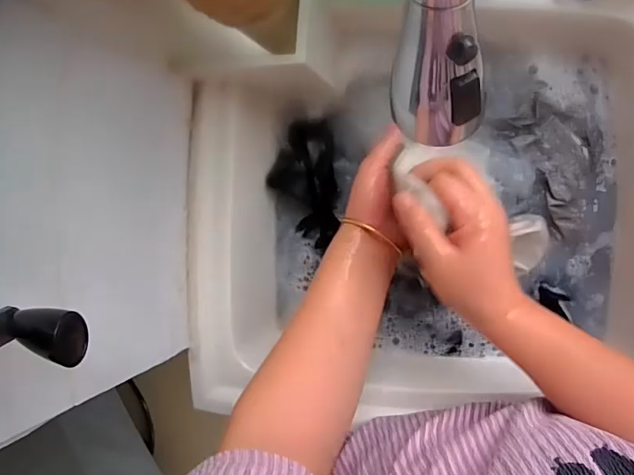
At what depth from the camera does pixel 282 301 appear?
637 millimetres

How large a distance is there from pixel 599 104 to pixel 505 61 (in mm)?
130

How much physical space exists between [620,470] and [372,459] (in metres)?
0.23

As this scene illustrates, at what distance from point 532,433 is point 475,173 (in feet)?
0.70

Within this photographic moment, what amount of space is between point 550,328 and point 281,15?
0.38m

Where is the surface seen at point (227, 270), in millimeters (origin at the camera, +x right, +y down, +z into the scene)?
(-102, 39, 546)

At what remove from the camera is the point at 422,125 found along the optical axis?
9.58 inches

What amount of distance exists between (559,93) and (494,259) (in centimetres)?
28.0

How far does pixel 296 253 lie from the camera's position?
0.62m

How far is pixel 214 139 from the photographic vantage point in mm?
537

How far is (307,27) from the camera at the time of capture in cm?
43.7

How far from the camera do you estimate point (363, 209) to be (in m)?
0.46

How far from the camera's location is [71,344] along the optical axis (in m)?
0.24

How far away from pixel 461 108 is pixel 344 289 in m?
0.25

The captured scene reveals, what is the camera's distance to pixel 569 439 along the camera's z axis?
0.29m

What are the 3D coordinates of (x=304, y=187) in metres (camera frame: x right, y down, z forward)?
(-0.015, -0.060, 0.585)

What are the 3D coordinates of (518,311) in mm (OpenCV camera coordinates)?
(155, 60, 352)

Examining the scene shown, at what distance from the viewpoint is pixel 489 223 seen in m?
0.35
